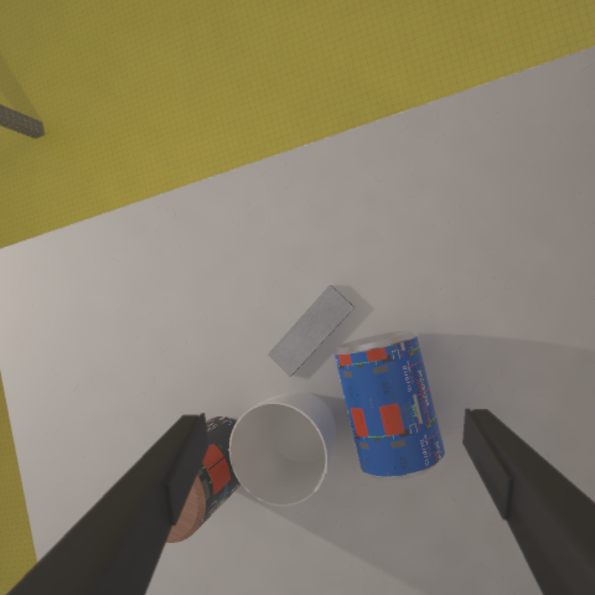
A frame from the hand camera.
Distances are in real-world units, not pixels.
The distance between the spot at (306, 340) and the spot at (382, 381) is 107 millimetres.
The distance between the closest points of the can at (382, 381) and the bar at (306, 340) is 22 millimetres.
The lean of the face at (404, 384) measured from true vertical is 56 degrees.
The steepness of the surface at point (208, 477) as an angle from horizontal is 90 degrees.
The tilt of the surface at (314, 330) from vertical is 90 degrees.
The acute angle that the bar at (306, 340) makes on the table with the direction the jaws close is 46 degrees.
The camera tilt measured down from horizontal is 72 degrees.
